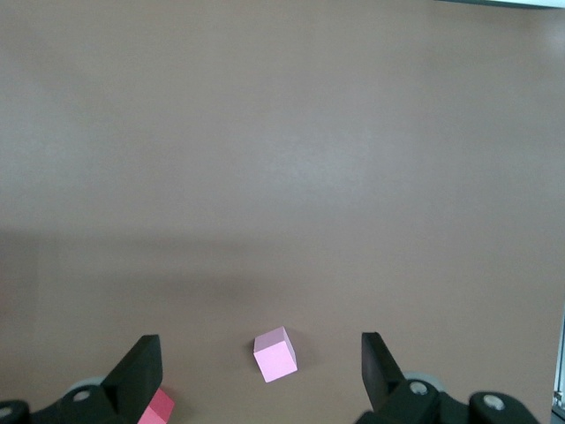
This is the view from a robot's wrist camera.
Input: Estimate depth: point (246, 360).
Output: around 0.654 metres
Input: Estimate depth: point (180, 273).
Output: around 0.638 metres
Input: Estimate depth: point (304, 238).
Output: around 0.645 metres
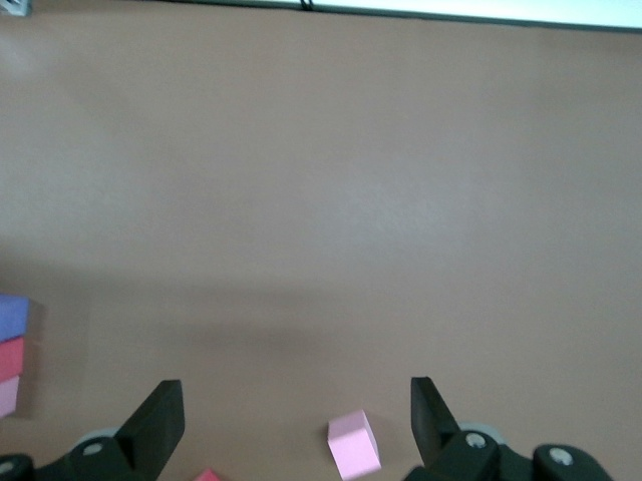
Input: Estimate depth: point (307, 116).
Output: around 0.624 metres
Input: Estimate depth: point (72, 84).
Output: around 0.637 metres
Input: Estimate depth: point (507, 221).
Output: around 0.612 metres
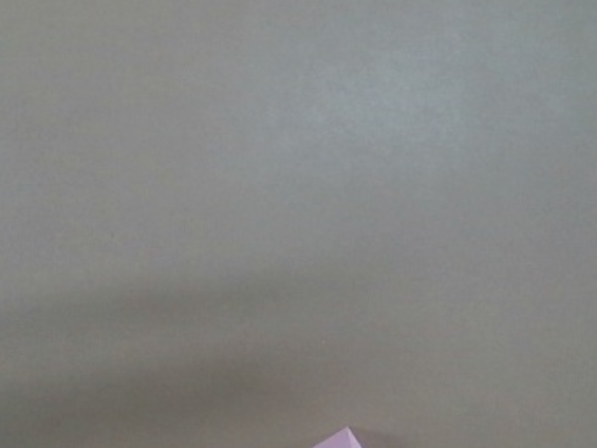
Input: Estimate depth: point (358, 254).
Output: around 0.634 metres
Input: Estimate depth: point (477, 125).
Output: around 0.626 metres
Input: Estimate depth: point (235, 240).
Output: around 0.633 metres
